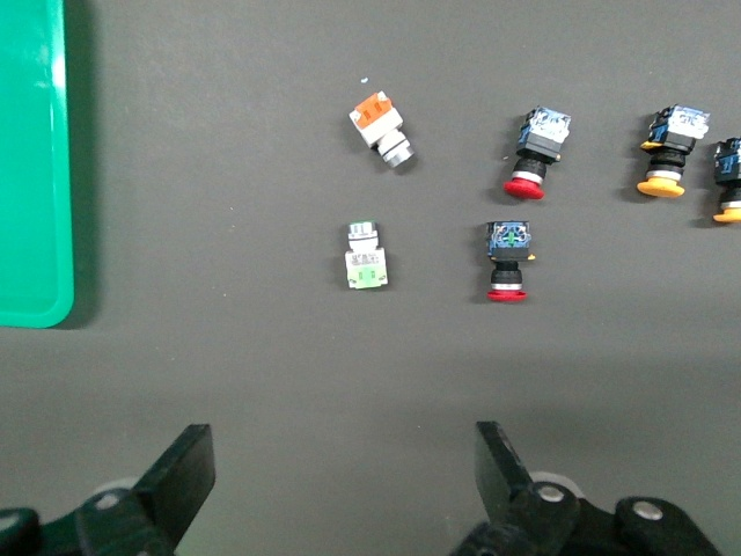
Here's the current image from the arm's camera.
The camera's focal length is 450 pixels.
Tell me the distance between the camera and the green tray at (37,284). Reply in plain English. It's about 17.5 inches away.
distance left right from fingers to the green tray at (37,284)? Reply in plain English. Should be 12.9 inches left.
image from the wrist: is it up or down to get on the green tray at (37,284)
Reply in plain English. Up, in its own frame.
